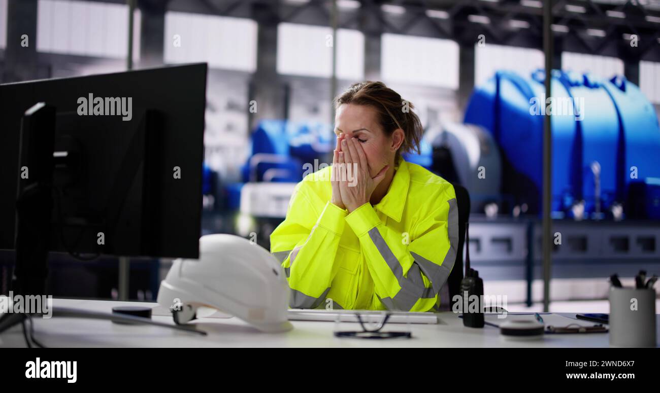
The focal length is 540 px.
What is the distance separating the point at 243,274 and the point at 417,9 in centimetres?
350

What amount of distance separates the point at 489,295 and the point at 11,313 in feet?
10.6

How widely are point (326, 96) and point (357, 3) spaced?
0.77 meters

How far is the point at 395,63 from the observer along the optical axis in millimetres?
4035

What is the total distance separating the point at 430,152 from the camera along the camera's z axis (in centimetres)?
415

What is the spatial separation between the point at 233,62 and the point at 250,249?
311cm

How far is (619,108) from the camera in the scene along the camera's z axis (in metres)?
4.02

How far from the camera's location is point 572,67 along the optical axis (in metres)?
4.06

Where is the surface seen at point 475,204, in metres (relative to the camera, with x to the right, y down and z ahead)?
(1.08, 0.06, 3.98)

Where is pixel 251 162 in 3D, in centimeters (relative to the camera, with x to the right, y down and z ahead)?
(-60, -27, 412)

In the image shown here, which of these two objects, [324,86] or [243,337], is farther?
[324,86]

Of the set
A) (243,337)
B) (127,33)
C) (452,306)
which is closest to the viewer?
(243,337)

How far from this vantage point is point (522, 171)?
4.03 meters

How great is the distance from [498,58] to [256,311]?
3.53m

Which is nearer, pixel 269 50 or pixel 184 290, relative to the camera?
pixel 184 290

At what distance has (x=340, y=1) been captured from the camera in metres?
4.05

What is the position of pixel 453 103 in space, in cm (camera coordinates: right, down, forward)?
(94, -71, 408)

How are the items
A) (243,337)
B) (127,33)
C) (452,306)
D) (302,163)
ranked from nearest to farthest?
(243,337), (452,306), (127,33), (302,163)

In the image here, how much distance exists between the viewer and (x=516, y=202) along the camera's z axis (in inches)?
158

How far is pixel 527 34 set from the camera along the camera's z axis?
4.07 m

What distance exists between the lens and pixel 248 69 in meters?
4.09

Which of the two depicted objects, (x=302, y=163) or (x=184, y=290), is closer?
(x=184, y=290)
